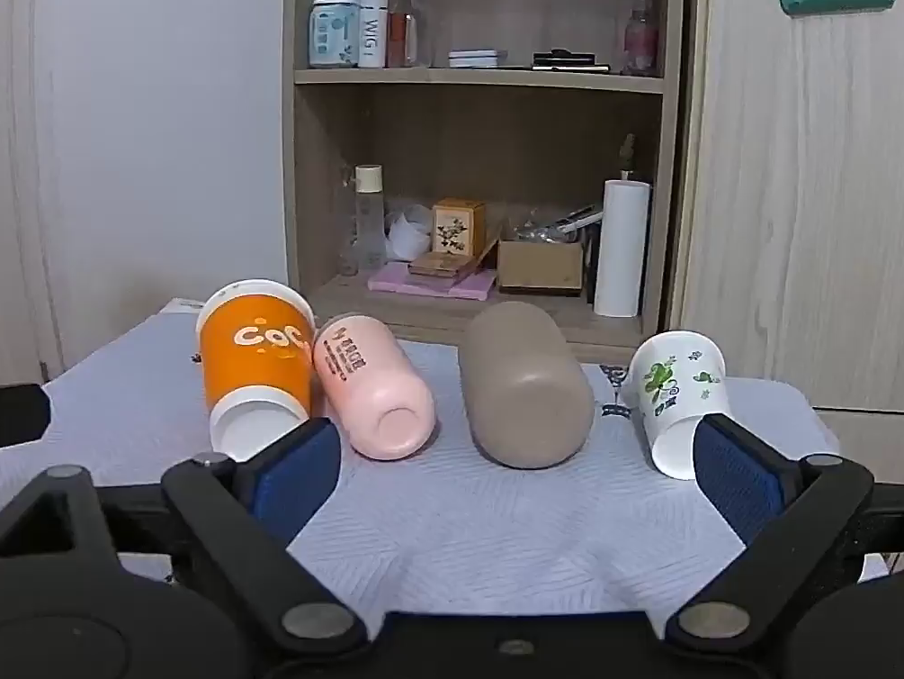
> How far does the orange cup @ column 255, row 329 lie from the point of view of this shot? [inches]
15.6 in
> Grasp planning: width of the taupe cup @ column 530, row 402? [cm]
7.0 cm
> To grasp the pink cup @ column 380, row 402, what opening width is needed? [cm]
5.4 cm
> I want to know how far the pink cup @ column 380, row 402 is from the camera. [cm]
37.0 cm
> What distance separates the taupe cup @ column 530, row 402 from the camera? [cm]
37.2 cm
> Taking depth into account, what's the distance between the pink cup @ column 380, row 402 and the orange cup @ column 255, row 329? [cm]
9.8 cm
